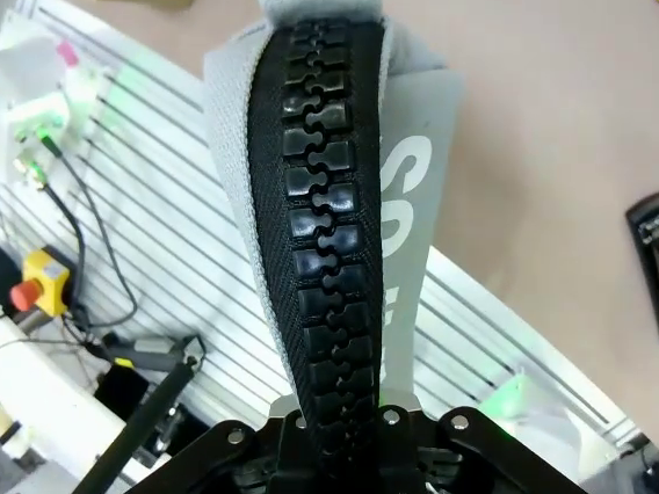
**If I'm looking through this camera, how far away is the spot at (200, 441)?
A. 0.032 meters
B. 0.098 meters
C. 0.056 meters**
B.

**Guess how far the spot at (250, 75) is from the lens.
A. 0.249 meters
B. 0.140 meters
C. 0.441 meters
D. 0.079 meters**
D.

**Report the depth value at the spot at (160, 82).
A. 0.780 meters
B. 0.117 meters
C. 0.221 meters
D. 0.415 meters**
D.

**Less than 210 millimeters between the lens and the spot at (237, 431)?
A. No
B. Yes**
B.

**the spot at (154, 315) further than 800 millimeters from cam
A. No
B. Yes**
A.

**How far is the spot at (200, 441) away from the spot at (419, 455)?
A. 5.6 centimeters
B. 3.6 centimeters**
A.

